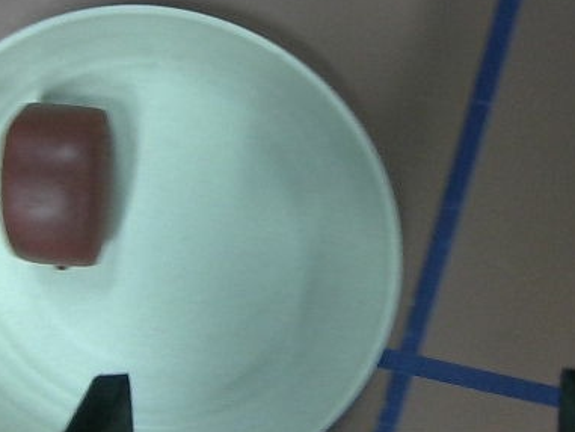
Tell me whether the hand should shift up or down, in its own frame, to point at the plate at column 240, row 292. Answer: Down.
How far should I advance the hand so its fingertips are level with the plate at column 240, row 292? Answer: ~139 mm.
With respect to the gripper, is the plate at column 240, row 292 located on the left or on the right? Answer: Left.
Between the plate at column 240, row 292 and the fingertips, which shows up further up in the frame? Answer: The plate at column 240, row 292.
